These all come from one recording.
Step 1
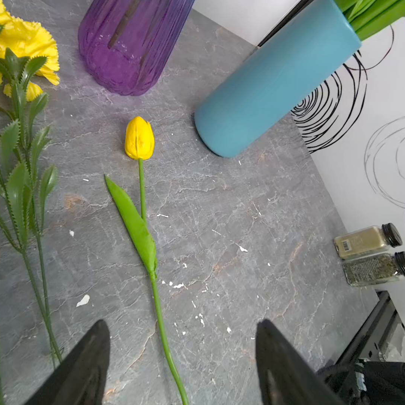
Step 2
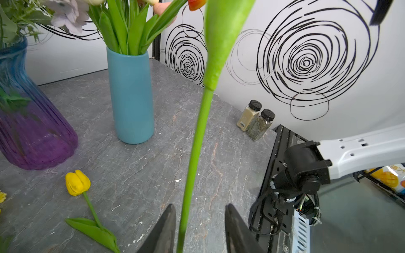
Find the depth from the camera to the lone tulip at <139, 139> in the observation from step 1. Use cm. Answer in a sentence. It's 27.8 centimetres away.
